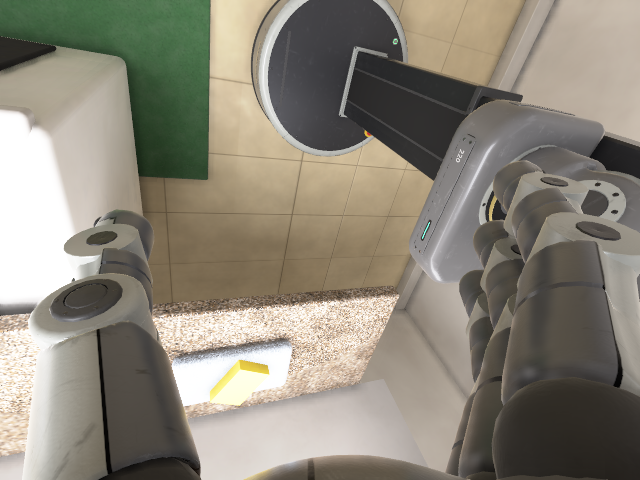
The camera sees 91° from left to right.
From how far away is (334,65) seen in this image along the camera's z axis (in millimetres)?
1160

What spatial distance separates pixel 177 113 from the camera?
1.308 meters

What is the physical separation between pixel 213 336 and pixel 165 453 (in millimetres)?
785

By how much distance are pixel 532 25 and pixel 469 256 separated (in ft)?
5.320

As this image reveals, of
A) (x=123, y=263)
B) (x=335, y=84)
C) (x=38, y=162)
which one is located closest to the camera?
(x=123, y=263)

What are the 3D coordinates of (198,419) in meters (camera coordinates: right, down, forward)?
(-0.368, 0.544, 0.961)

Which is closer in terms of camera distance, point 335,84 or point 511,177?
point 511,177

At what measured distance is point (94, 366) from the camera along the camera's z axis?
0.073 metres

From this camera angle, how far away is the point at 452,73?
1.603m

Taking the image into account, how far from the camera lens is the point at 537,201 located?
0.349 ft

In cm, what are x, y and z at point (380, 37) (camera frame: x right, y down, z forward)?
(22.0, -73.7, 115.4)

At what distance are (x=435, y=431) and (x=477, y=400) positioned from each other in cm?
206.7

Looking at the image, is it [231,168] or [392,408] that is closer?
[392,408]

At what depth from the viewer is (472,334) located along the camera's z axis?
5.64 inches

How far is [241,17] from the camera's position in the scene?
47.45 inches

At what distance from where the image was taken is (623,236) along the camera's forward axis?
0.265ft

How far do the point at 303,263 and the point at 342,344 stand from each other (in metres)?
1.077

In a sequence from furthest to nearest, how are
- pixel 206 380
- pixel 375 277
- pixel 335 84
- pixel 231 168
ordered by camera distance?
pixel 375 277, pixel 231 168, pixel 335 84, pixel 206 380

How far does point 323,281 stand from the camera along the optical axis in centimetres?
219.0

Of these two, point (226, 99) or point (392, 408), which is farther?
point (226, 99)

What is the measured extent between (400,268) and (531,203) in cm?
233.4

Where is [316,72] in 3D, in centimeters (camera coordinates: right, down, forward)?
(-1.3, -61.0, 115.5)

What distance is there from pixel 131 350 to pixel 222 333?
0.764 m
